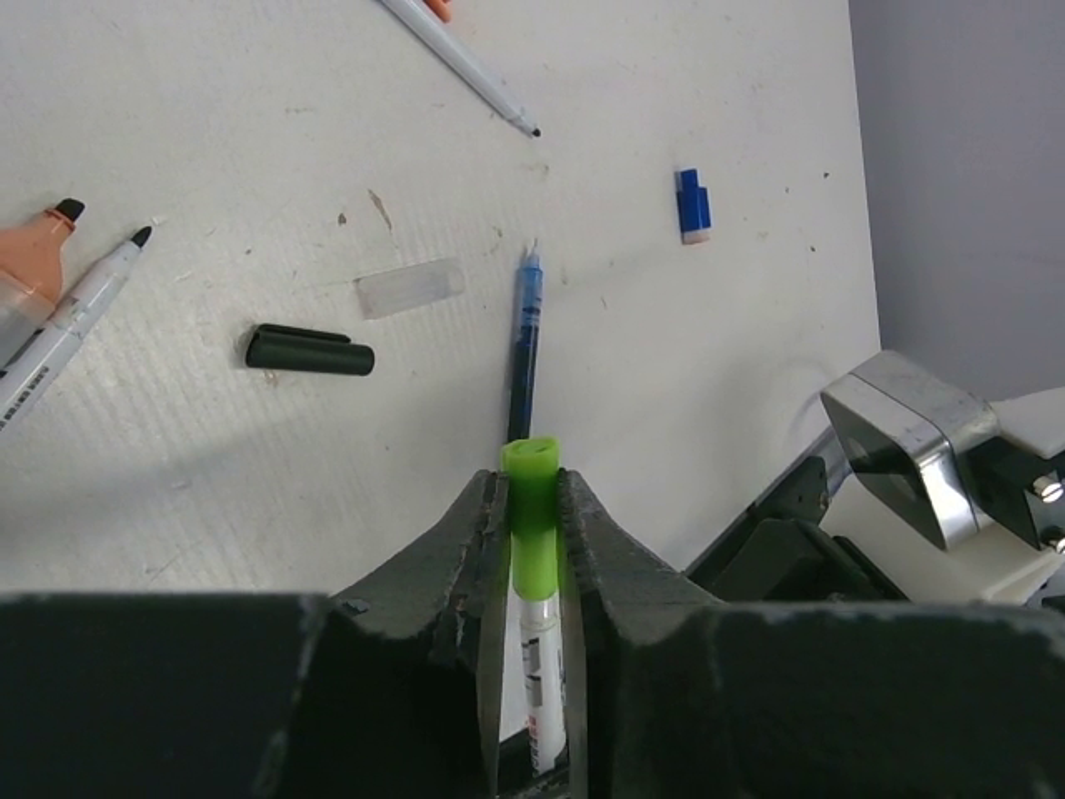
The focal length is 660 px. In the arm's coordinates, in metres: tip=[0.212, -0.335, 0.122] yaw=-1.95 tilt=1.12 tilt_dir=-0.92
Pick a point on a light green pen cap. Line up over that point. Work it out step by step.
Light green pen cap: pixel (531, 500)
Going straight down, the gripper lands at: (316, 459)
Error right in the picture ≈ -0.008 m (measured parallel to the ground, though from here the point appears right of the landing spot)
Error up in the picture ≈ -0.002 m
Picture right, in the arm's axes = (cos(yaw), sin(yaw)) = (cos(-1.95), sin(-1.95)) = (-0.370, -0.929)
Picture up, in the arm's axes = (-sin(yaw), cos(yaw)) = (0.929, -0.370)
Move = error right × picture right + error up × picture up = -0.008 × (-0.370, -0.929) + (-0.002) × (0.929, -0.370) = (0.001, 0.008) m
Target = tip + move = (0.212, -0.335) + (0.001, 0.008) = (0.213, -0.327) m
Distance to move = √(0.001² + 0.008²) = 0.008 m
Already lined up (within 0.02 m)? 0.008 < 0.02, so yes
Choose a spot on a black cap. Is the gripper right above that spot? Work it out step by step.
Black cap: pixel (310, 352)
Going straight down, the gripper lands at: (316, 459)
Error right in the picture ≈ -0.008 m
Error up in the picture ≈ 0.036 m
Picture right, in the arm's axes = (cos(yaw), sin(yaw)) = (cos(-1.95), sin(-1.95)) = (-0.370, -0.929)
Picture up, in the arm's axes = (-sin(yaw), cos(yaw)) = (0.929, -0.370)
Move = error right × picture right + error up × picture up = -0.008 × (-0.370, -0.929) + 0.036 × (0.929, -0.370) = (0.036, -0.006) m
Target = tip + move = (0.212, -0.335) + (0.036, -0.006) = (0.248, -0.341) m
Distance to move = √(0.036² + (-0.006)²) = 0.036 m
Lined up (within 0.02 m)? 0.036 ≥ 0.02, so no
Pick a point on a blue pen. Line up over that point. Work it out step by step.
Blue pen: pixel (526, 342)
Going straight down, the gripper lands at: (316, 459)
Error right in the picture ≈ 0.091 m
Error up in the picture ≈ 0.046 m
Picture right, in the arm's axes = (cos(yaw), sin(yaw)) = (cos(-1.95), sin(-1.95)) = (-0.370, -0.929)
Picture up, in the arm's axes = (-sin(yaw), cos(yaw)) = (0.929, -0.370)
Move = error right × picture right + error up × picture up = 0.091 × (-0.370, -0.929) + 0.046 × (0.929, -0.370) = (0.009, -0.102) m
Target = tip + move = (0.212, -0.335) + (0.009, -0.102) = (0.221, -0.437) m
Distance to move = √(0.009² + (-0.102)²) = 0.102 m
Already lined up (within 0.02 m)? 0.102 ≥ 0.02, so no
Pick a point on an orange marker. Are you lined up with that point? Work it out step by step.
Orange marker: pixel (30, 275)
Going straight down, the gripper lands at: (316, 459)
Error right in the picture ≈ -0.081 m
Error up in the picture ≈ 0.049 m
Picture right, in the arm's axes = (cos(yaw), sin(yaw)) = (cos(-1.95), sin(-1.95)) = (-0.370, -0.929)
Picture up, in the arm's axes = (-sin(yaw), cos(yaw)) = (0.929, -0.370)
Move = error right × picture right + error up × picture up = -0.081 × (-0.370, -0.929) + 0.049 × (0.929, -0.370) = (0.075, 0.057) m
Target = tip + move = (0.212, -0.335) + (0.075, 0.057) = (0.287, -0.278) m
Distance to move = √(0.075² + 0.057²) = 0.094 m
Lined up (within 0.02 m)? 0.094 ≥ 0.02, so no
